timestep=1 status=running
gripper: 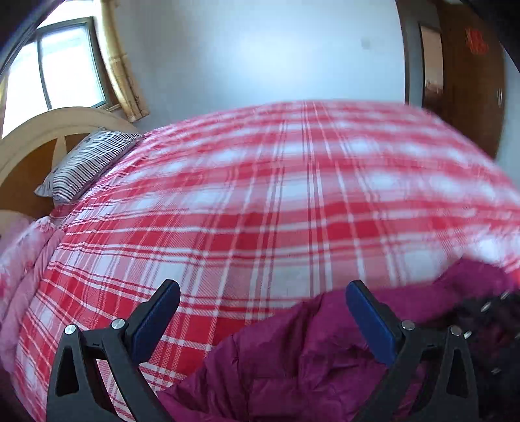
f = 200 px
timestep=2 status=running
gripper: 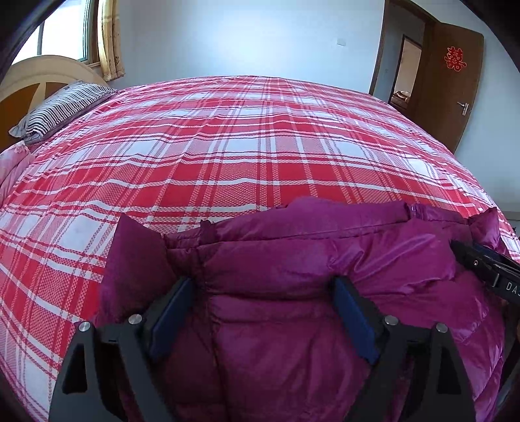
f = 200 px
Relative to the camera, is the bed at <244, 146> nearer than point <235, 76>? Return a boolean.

true

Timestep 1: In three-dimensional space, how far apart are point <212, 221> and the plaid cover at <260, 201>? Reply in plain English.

8.3 cm or so.

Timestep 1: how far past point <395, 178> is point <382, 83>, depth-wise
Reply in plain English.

Point <382, 83> is 94.2 cm farther back.

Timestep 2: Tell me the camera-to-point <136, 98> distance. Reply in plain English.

It's about 53.9 cm away.

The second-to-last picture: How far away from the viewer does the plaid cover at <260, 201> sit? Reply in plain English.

Around 32.5 cm.

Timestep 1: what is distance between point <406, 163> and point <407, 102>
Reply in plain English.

About 182.5 cm, straight-line.

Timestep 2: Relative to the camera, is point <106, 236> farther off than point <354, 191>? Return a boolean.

false

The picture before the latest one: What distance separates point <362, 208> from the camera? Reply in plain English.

Estimated at 27.0 cm.

